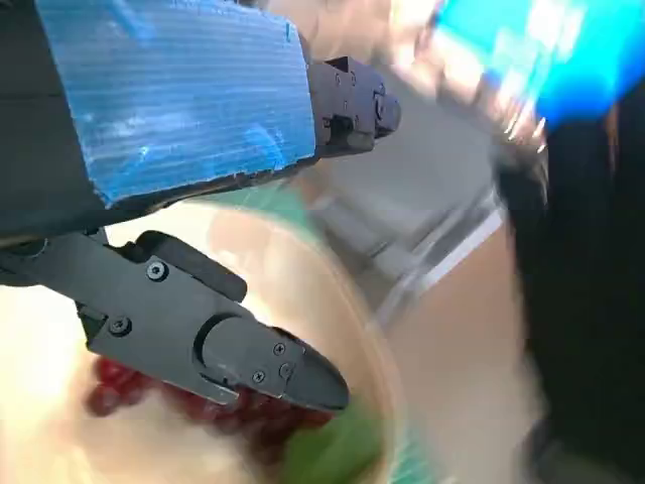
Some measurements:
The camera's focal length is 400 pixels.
Point [97, 453] sits 207 mm from the camera.
Checking point [81, 468] against point [265, 265], the farther from the camera turns out to be point [265, 265].
The estimated depth of point [255, 252] from the camera is 353 mm.
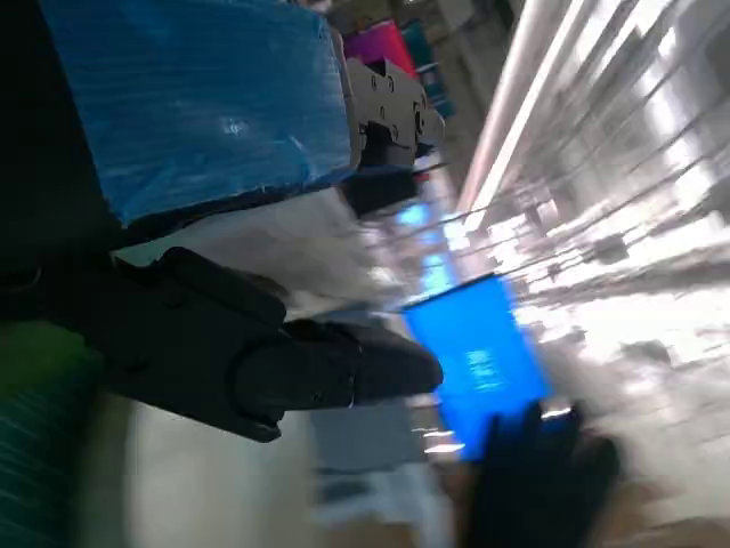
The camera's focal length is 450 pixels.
Point [467, 291] sits 1166 mm from the camera.
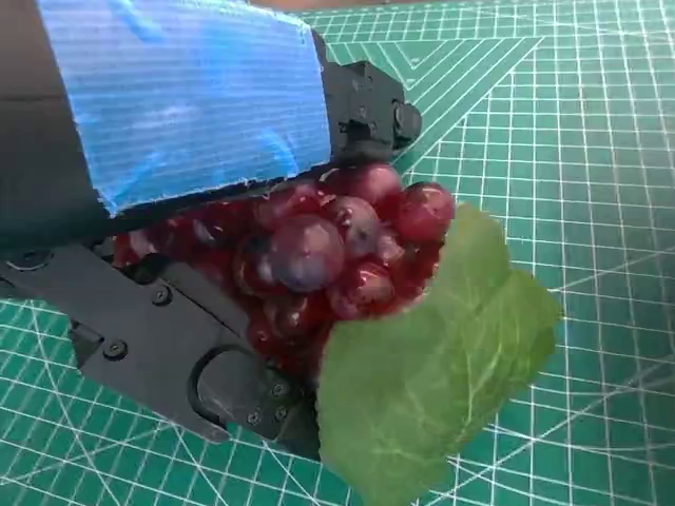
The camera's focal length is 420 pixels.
Point [541, 170] sits 163 mm from the camera.
